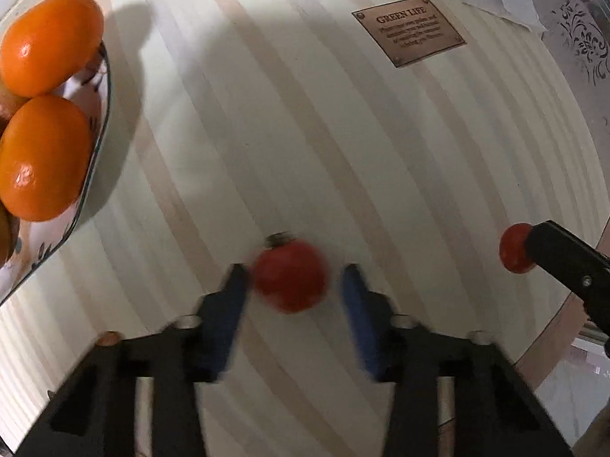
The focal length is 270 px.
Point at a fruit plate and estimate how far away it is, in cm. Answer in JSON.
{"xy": [87, 89], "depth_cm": 12.3}
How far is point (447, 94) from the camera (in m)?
0.149
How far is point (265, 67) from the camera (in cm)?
14.5
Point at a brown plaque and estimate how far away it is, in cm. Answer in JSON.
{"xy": [410, 31], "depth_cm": 15.2}
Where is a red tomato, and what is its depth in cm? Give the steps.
Pixel: (290, 273)
Opposite edges: (258, 257), (324, 294)
Size in pixels = √((324 - 258)² + (294 - 257)²) = 76 px
Physical size ≈ 3.7 cm
Depth = focal length · physical size / size in pixels = 270 · 3.7 / 76 = 13.1 cm
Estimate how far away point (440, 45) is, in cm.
15.3
